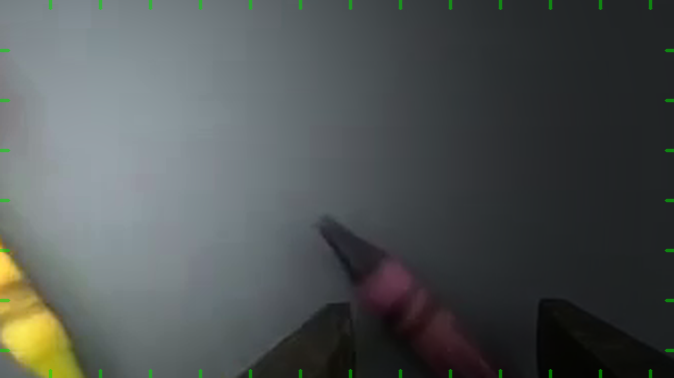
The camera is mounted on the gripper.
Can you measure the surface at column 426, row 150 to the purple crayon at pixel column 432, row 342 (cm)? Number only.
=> 3.7
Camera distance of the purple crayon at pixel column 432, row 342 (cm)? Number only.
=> 11.3
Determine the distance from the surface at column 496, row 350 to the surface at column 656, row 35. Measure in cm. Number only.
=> 7.2
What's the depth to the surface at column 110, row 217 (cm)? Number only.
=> 12.5
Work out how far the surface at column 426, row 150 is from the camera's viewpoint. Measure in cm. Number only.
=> 12.7
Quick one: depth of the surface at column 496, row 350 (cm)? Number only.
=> 11.8
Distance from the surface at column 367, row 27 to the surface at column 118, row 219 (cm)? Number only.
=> 6.0
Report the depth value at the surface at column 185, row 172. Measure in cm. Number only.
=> 12.7
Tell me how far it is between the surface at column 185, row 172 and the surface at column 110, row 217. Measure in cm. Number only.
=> 1.6
